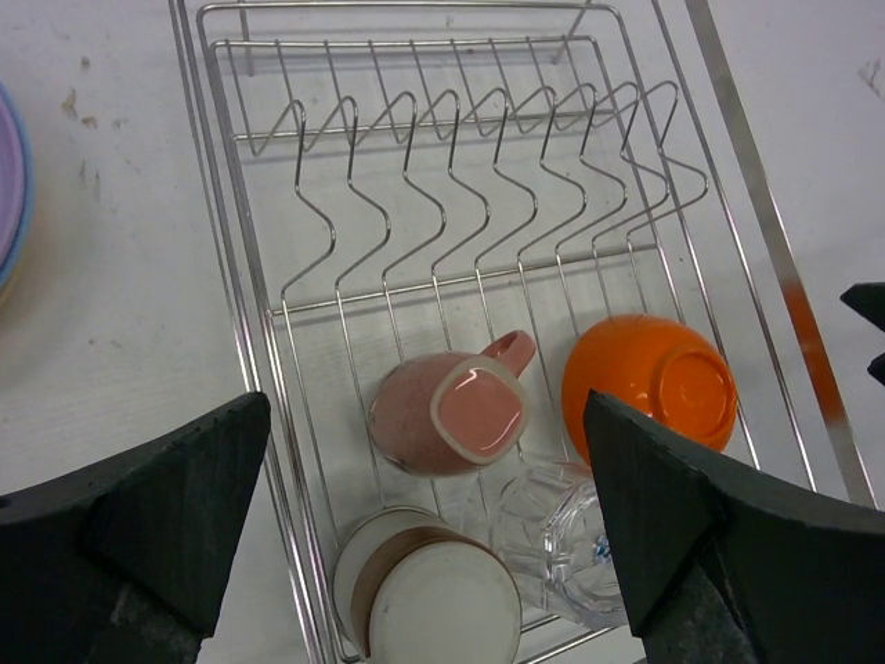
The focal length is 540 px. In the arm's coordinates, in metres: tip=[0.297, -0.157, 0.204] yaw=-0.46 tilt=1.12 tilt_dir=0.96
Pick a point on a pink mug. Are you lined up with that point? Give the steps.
Pink mug: at (450, 411)
Going straight down, the gripper lands at: (341, 453)
Gap right in the picture ≈ 0.031 m
Gap up in the picture ≈ 0.013 m
Picture right, in the arm's axes = (cos(yaw), sin(yaw)) = (cos(-0.46), sin(-0.46)) = (0.896, -0.444)
Picture up, in the arm's axes = (-sin(yaw), cos(yaw)) = (0.444, 0.896)
Move = gap right × picture right + gap up × picture up = 0.031 × (0.896, -0.444) + 0.013 × (0.444, 0.896) = (0.034, -0.002) m
Target = tip + move = (0.297, -0.157) + (0.034, -0.002) = (0.331, -0.159) m
Distance to move = √(0.034² + (-0.002)²) = 0.034 m
Lined up (within 0.02 m)? 0.034 ≥ 0.02, so no
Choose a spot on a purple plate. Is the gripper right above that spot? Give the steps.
Purple plate: at (14, 190)
Going straight down, the gripper lands at: (341, 453)
Gap right in the picture ≈ -0.166 m
Gap up in the picture ≈ 0.116 m
Picture right, in the arm's axes = (cos(yaw), sin(yaw)) = (cos(-0.46), sin(-0.46)) = (0.896, -0.444)
Picture up, in the arm's axes = (-sin(yaw), cos(yaw)) = (0.444, 0.896)
Move = gap right × picture right + gap up × picture up = -0.166 × (0.896, -0.444) + 0.116 × (0.444, 0.896) = (-0.097, 0.178) m
Target = tip + move = (0.297, -0.157) + (-0.097, 0.178) = (0.200, 0.021) m
Distance to move = √((-0.097)² + 0.178²) = 0.203 m
Lined up (within 0.02 m)? 0.203 ≥ 0.02, so no
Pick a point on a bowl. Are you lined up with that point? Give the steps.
Bowl: at (653, 363)
Going straight down, the gripper lands at: (341, 453)
Gap right in the picture ≈ 0.166 m
Gap up in the picture ≈ 0.050 m
Picture right, in the arm's axes = (cos(yaw), sin(yaw)) = (cos(-0.46), sin(-0.46)) = (0.896, -0.444)
Picture up, in the arm's axes = (-sin(yaw), cos(yaw)) = (0.444, 0.896)
Move = gap right × picture right + gap up × picture up = 0.166 × (0.896, -0.444) + 0.050 × (0.444, 0.896) = (0.171, -0.029) m
Target = tip + move = (0.297, -0.157) + (0.171, -0.029) = (0.468, -0.186) m
Distance to move = √(0.171² + (-0.029)²) = 0.173 m
Lined up (within 0.02 m)? 0.173 ≥ 0.02, so no
